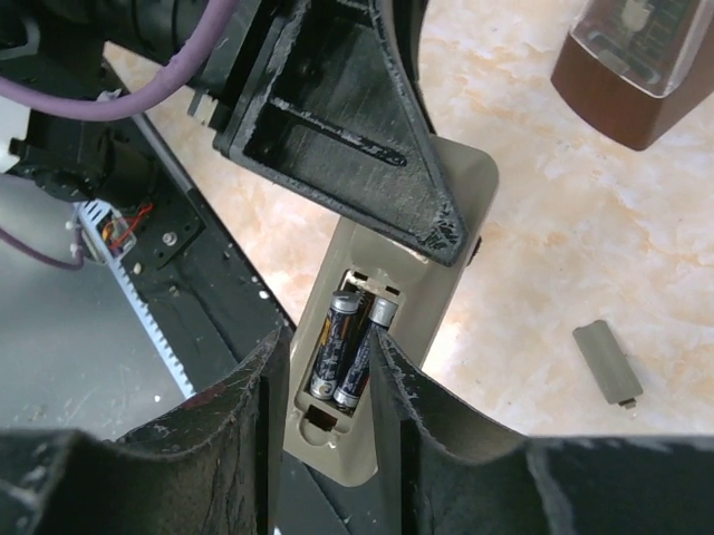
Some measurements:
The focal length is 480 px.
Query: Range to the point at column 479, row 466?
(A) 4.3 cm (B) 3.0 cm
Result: A
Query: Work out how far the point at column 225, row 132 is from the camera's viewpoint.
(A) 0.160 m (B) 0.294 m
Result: A
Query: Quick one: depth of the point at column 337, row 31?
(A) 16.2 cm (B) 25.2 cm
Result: A
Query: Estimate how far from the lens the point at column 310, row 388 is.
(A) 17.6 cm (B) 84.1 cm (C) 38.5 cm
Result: A
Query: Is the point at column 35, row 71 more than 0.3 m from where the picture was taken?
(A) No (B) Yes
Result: A
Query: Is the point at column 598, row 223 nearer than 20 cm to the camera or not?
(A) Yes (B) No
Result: B
